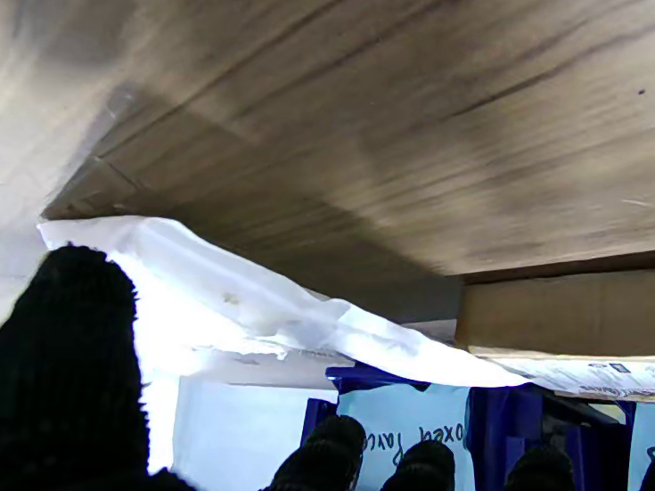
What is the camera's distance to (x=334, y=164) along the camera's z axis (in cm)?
14.4

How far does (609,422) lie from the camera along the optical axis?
1.017ft

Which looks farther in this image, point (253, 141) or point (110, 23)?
point (253, 141)

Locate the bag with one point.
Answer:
(240, 314)

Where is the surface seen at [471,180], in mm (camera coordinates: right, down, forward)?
(42, -19, 136)

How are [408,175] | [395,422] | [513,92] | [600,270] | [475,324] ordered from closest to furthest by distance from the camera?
[513,92] → [408,175] → [600,270] → [475,324] → [395,422]

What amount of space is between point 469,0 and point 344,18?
2.4cm

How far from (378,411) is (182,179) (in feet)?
0.992

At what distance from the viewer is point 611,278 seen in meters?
0.170

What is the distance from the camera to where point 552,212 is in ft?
0.466

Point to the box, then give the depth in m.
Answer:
(614, 319), 0.163 m

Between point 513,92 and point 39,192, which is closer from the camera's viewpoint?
point 513,92

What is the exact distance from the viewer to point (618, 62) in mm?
87

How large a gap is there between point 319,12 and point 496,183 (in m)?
0.069

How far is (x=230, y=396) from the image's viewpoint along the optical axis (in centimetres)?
107.7

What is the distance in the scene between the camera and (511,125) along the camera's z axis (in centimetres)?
11.0

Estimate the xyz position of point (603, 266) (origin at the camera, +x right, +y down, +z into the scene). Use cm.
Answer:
(10.4, 0.8, 17.1)

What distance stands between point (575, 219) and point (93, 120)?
14.6cm

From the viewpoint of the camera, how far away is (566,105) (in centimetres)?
10.1
